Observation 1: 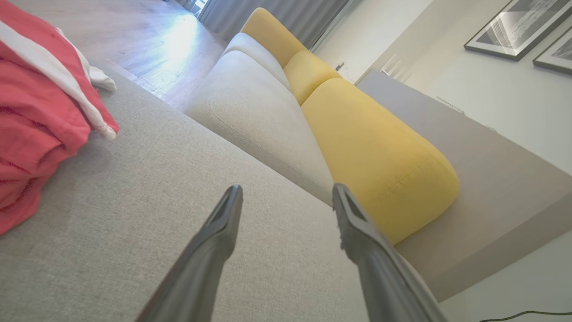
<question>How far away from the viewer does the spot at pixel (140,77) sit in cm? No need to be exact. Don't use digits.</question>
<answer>one hundred fifteen centimetres</answer>
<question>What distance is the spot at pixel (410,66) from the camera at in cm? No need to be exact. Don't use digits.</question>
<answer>one hundred ninety-three centimetres</answer>
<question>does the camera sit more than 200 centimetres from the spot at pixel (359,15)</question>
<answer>yes</answer>
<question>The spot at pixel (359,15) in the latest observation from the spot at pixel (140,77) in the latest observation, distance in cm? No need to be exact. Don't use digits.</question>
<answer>two hundred sixty-six centimetres</answer>
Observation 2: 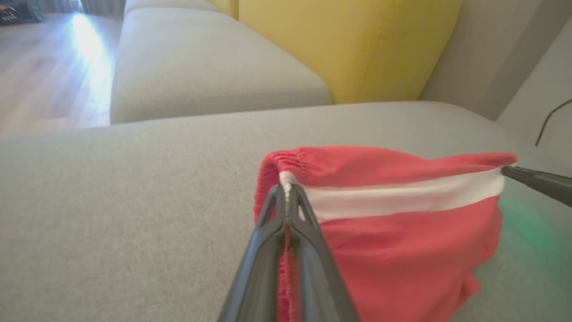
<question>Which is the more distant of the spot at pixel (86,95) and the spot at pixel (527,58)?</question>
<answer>the spot at pixel (86,95)</answer>
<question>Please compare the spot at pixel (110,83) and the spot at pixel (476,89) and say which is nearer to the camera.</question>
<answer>the spot at pixel (476,89)</answer>
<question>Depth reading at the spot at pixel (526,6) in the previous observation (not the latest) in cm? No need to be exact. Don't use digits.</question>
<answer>one hundred thirty-four centimetres</answer>
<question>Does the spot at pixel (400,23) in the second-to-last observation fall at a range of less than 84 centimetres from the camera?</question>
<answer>no</answer>
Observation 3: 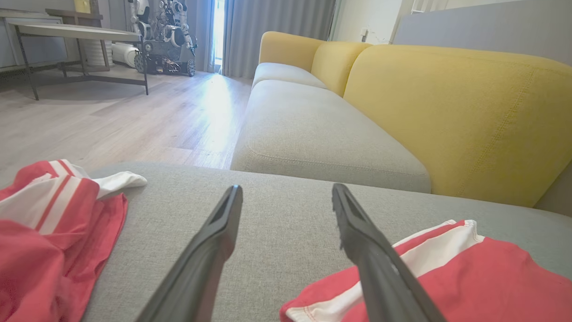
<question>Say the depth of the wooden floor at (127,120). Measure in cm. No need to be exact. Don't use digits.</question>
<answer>one hundred forty-four centimetres</answer>
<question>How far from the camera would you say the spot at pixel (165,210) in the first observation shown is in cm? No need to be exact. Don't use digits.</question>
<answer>twenty-four centimetres</answer>
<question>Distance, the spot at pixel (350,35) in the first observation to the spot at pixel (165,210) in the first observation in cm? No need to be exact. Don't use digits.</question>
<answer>two hundred ninety-three centimetres</answer>
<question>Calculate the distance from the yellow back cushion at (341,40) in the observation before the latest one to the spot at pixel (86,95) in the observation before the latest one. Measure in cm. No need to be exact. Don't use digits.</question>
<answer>one hundred twenty-six centimetres</answer>
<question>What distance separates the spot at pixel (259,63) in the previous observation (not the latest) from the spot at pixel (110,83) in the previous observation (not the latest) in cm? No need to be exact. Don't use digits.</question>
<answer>one hundred ten centimetres</answer>
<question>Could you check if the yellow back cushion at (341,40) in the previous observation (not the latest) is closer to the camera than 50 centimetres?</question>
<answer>no</answer>
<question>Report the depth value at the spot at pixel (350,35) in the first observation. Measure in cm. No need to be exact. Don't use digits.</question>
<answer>two hundred sixty-two centimetres</answer>
